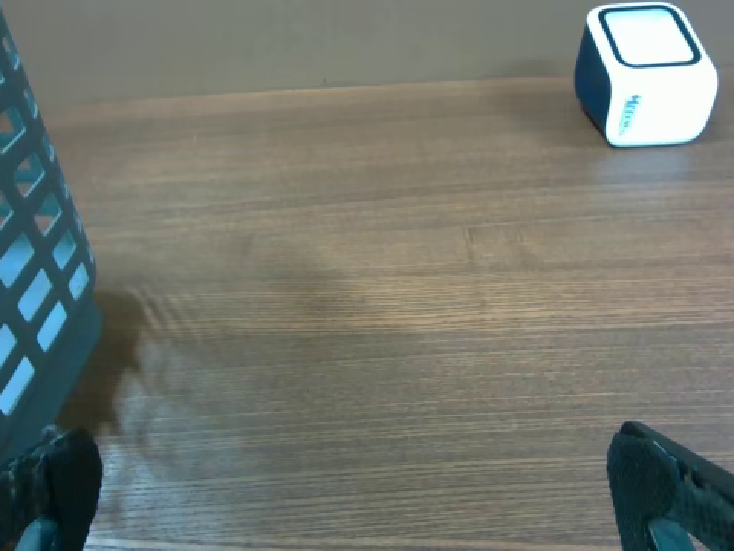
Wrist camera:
measured distance the white cube at <644, 75> to the spot at pixel <730, 409>:
29.0 centimetres
depth at the white cube at <644, 75>:
41.7 centimetres
depth of the spot at pixel <329, 519>:
22.5 centimetres
sensor-to-spot at pixel <552, 155> distance:
44.6 centimetres
the spot at pixel <565, 205> camera range:
39.1 centimetres
the spot at pixel <730, 409> z-depth:
25.5 centimetres
the spot at pixel <529, 103> depth estimate:
52.6 centimetres
